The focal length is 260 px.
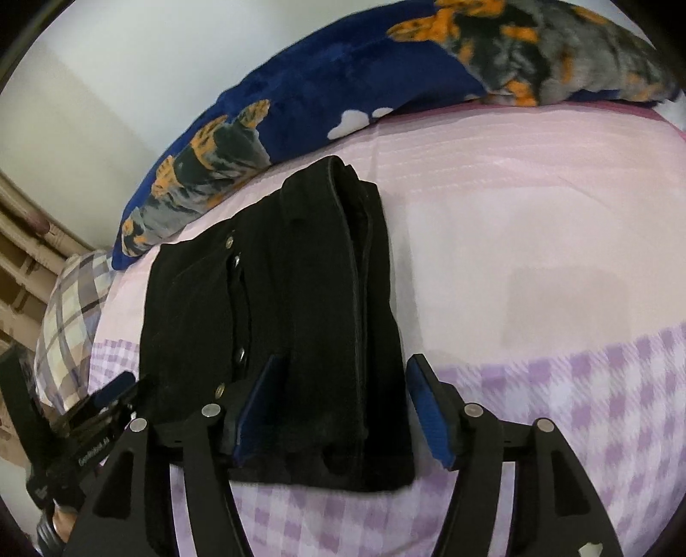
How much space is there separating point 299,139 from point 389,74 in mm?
115

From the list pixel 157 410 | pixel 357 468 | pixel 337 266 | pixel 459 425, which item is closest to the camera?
pixel 459 425

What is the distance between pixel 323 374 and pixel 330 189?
90mm

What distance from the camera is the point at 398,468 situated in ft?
0.301

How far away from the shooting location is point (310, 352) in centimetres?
11.3

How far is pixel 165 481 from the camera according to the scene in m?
0.052

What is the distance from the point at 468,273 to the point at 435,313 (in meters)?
0.029

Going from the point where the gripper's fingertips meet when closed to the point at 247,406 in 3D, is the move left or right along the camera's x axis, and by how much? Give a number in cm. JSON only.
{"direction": "left", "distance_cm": 3.2}

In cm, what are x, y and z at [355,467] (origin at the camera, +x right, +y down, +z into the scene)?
(0.5, 7.0, 8.8)

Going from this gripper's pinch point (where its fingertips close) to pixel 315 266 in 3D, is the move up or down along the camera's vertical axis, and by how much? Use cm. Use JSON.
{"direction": "up", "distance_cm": 4.8}

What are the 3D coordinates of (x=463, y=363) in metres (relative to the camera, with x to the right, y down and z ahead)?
(0.055, 0.033, 0.108)

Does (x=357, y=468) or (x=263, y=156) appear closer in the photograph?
(x=357, y=468)

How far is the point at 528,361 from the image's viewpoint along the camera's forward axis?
9.4 cm

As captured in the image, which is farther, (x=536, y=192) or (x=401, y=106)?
(x=401, y=106)

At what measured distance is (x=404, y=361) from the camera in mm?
121

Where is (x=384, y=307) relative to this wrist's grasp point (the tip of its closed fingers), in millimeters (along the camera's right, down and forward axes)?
(19, -28, 0)

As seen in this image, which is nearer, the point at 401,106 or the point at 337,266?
the point at 337,266

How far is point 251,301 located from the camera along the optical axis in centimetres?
15.0

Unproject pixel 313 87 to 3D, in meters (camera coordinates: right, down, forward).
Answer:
(-0.028, -0.191, 0.191)

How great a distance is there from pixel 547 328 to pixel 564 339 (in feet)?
0.034

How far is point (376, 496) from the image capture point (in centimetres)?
9.2

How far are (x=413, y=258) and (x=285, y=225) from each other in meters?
0.076

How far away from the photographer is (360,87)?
187mm

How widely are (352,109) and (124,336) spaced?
1.365ft

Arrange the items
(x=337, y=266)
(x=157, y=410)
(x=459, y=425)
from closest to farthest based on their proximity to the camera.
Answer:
(x=459, y=425) → (x=337, y=266) → (x=157, y=410)

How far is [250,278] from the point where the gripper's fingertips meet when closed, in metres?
0.078

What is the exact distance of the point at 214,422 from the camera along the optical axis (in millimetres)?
66
